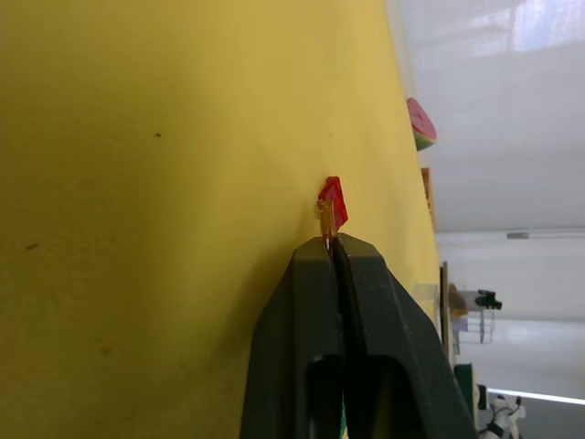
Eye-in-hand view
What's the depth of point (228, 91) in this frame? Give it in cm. 8.4 cm.
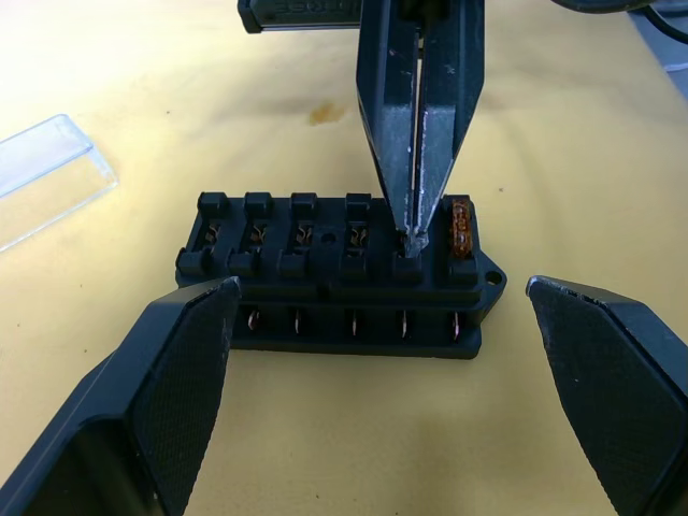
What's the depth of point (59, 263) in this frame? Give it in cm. 16.5 cm.
